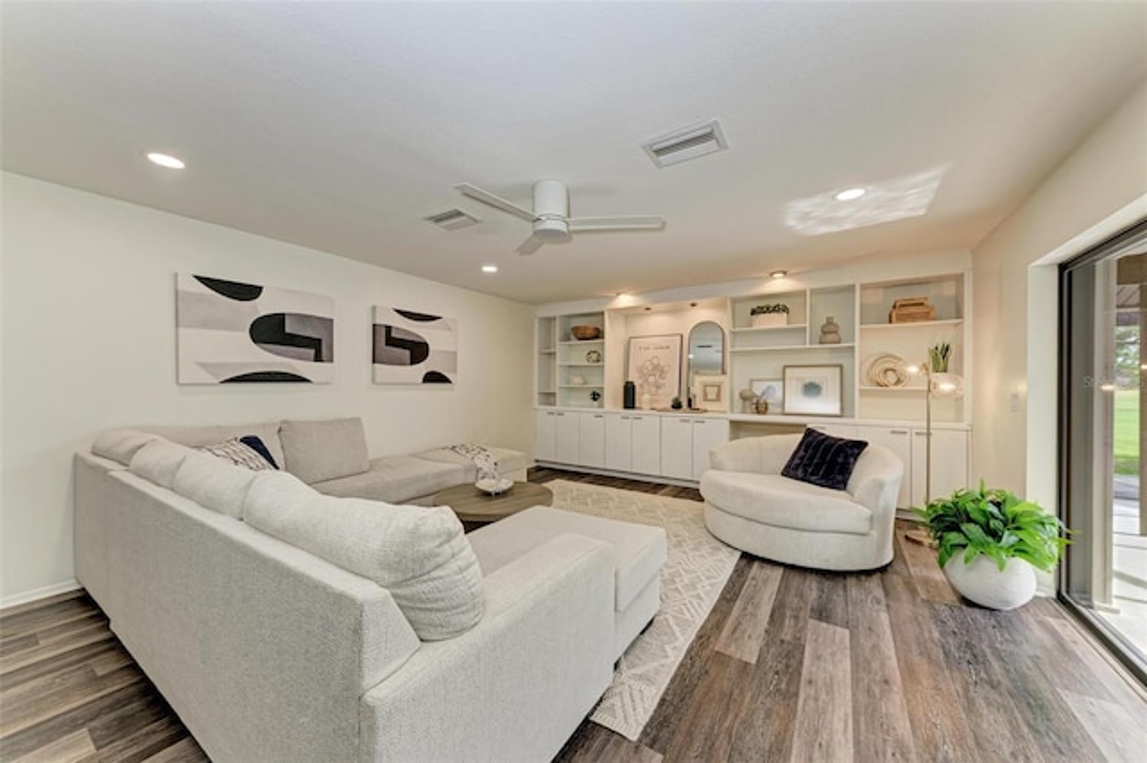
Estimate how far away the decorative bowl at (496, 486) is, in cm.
311.9
